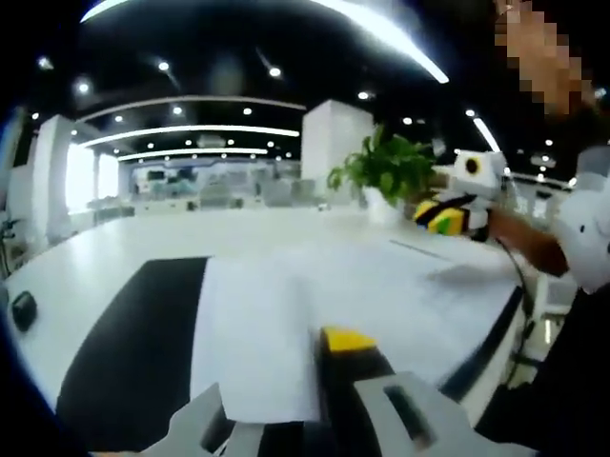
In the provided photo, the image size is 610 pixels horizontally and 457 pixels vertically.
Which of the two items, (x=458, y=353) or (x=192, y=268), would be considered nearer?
(x=458, y=353)

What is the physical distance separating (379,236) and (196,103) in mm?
4564

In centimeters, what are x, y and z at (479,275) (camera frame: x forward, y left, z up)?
(23.2, -26.1, -6.5)

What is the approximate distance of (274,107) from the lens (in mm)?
3794

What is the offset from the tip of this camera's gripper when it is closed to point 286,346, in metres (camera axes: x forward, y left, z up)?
(0.004, 0.016, -0.030)

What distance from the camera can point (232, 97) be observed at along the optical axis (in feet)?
10.022

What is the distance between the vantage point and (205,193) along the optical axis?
251.8cm

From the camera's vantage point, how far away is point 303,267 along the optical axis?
0.281 meters

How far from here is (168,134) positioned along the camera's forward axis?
379.1cm

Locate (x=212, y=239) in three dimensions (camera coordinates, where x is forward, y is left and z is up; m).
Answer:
(0.411, 0.223, -0.013)

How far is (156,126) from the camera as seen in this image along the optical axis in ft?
11.041

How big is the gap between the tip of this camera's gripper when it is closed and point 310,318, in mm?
45

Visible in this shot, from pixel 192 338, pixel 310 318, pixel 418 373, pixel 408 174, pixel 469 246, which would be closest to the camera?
pixel 418 373

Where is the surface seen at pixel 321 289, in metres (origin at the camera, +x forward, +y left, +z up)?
(0.216, -0.010, -0.061)

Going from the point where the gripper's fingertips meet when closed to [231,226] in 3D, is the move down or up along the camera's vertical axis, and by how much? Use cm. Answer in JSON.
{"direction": "up", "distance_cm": 7.3}

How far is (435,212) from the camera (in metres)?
0.221

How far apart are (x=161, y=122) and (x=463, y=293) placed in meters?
5.648

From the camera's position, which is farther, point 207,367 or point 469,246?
point 469,246

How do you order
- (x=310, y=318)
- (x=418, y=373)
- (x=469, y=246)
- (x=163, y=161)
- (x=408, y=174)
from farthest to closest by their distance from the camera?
1. (x=163, y=161)
2. (x=408, y=174)
3. (x=469, y=246)
4. (x=310, y=318)
5. (x=418, y=373)

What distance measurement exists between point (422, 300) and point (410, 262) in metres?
0.131

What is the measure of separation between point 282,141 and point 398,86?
3.410 meters

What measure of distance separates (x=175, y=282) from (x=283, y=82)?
379.8 cm

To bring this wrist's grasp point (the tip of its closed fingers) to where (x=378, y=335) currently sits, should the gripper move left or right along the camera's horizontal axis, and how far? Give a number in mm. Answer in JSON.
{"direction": "right", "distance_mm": 54}

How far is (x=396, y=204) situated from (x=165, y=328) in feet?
2.126

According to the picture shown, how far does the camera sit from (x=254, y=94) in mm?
3110

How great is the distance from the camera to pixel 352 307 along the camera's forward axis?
181 millimetres
